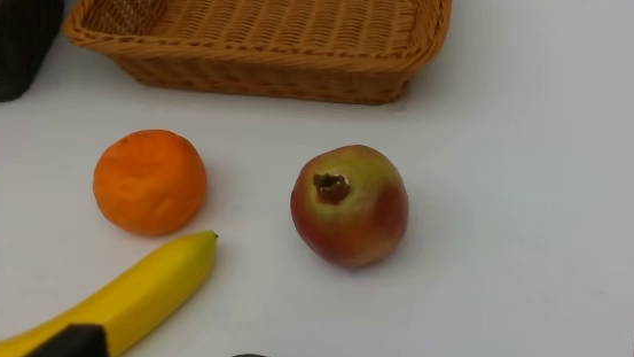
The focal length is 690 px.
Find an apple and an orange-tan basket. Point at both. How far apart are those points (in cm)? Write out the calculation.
Apple: at (350, 204), depth ≈ 39.7 cm
Orange-tan basket: at (273, 76), depth ≈ 53.5 cm
Difference in the image plane ≈ 11.2 cm
Depth difference = 53.5 − 39.7 = 13.8 cm
Straight-line distance = √(difference in the image plane² + depth difference²) = √(11.2² + 13.8²) = 17.8 cm
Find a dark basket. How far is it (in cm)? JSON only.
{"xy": [20, 14], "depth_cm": 57.9}
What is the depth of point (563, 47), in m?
0.587
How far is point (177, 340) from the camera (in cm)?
42.9
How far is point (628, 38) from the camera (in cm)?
58.7
